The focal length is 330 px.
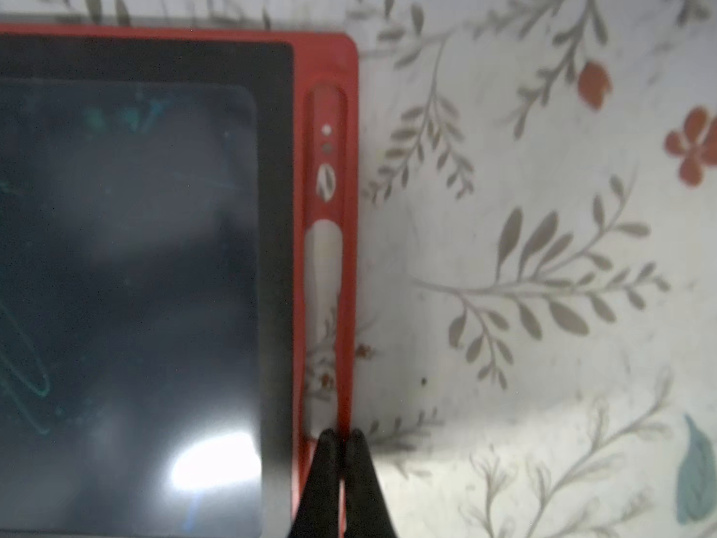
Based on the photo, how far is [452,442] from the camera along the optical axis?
10.0 cm

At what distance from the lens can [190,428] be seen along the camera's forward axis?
0.091 meters

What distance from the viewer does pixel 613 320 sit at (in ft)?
0.309

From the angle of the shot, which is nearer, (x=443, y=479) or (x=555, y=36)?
(x=555, y=36)

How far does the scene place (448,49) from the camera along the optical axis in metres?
0.080

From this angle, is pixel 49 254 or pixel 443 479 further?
pixel 443 479

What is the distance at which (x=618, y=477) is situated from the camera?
0.103 m

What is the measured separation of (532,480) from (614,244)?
6.9 cm

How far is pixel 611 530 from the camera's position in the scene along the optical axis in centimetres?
10.7

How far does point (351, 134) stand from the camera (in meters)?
0.079

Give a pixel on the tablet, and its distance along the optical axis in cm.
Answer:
[97,280], 8.2 cm

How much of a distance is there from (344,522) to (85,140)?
4.10 inches

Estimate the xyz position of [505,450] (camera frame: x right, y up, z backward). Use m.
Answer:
(0.044, -0.051, -0.101)

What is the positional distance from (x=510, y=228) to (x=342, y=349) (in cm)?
5.5

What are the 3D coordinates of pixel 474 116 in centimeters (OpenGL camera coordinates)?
(2.9, 3.6, -8.3)

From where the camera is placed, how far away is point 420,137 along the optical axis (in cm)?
8.3
